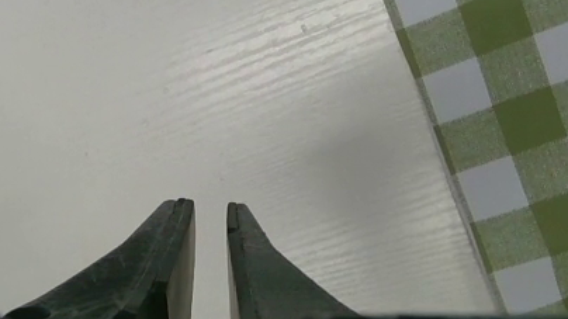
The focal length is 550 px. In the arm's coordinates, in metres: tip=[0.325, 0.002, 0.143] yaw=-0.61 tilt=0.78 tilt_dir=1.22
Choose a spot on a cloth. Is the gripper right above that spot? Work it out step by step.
Cloth: at (529, 18)
Where the gripper would land: (283, 146)
Gap right in the image ~ 0.108 m
Gap up in the image ~ 0.061 m
Image right, in the arm's axes = (cos(yaw), sin(yaw)) = (cos(-0.61), sin(-0.61)) = (0.820, -0.573)
Image up, in the arm's axes = (-sin(yaw), cos(yaw)) = (0.573, 0.820)
Move = gap right * image right + gap up * image up = 0.108 * (0.820, -0.573) + 0.061 * (0.573, 0.820) = (0.124, -0.012) m
Target = tip + move = (0.325, 0.002) + (0.124, -0.012) = (0.449, -0.010) m
Length of the move = sqrt(0.124**2 + (-0.012)**2) = 0.125 m
Lined up (within 0.02 m)? 0.125 >= 0.02, so no
